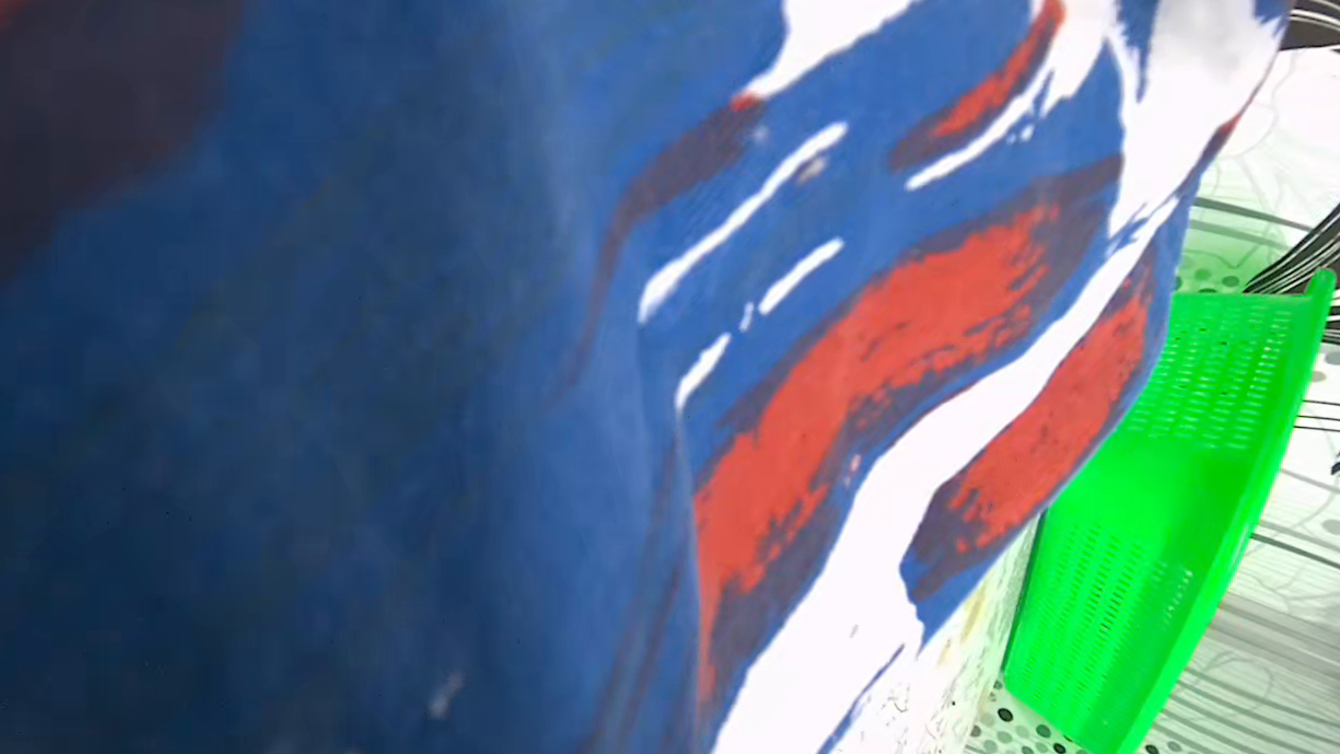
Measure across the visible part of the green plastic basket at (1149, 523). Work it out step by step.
Real span ~ 34.7 cm
Opposite edges: (1050, 722), (1263, 295)
Span in the image = sqrt((1263 - 1050)**2 + (722 - 295)**2) = 477 px
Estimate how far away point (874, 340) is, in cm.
11.2
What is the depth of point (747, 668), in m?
0.112
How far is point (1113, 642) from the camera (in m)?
0.524
